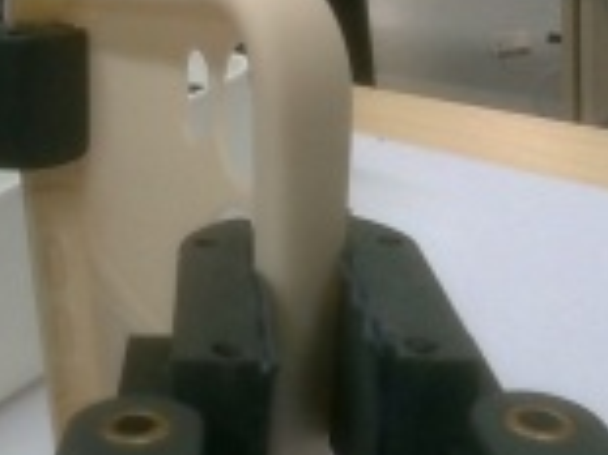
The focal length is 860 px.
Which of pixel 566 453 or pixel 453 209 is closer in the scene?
pixel 566 453

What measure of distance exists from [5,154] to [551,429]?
0.097m

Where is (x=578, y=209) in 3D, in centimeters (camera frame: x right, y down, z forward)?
(13.2, -0.9, 43.0)

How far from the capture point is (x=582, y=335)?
35.1 centimetres

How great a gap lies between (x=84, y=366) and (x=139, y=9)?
8.6 cm

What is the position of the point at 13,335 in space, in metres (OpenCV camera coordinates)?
(-0.124, 0.046, 0.352)

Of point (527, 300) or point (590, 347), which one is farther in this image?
point (527, 300)

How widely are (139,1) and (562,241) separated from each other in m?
0.328

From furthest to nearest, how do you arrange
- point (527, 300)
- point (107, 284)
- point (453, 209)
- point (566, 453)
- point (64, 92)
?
point (453, 209)
point (527, 300)
point (107, 284)
point (64, 92)
point (566, 453)

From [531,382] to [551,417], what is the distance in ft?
0.888

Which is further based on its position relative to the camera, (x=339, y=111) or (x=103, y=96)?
(x=103, y=96)

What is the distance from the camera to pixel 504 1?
2.560m

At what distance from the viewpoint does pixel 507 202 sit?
17.50 inches

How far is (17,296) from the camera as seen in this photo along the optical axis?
0.347 m

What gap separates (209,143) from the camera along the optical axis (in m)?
0.120

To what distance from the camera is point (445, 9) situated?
8.583 ft

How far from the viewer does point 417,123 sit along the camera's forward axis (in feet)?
1.922

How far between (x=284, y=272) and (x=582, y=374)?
0.870ft

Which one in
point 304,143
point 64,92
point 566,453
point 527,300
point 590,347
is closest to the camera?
point 566,453

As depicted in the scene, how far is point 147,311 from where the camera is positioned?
0.503 ft

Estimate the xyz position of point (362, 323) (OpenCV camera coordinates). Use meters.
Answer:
(0.005, 0.009, 0.083)

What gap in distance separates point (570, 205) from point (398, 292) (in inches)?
14.44

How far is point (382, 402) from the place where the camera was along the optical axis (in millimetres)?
77
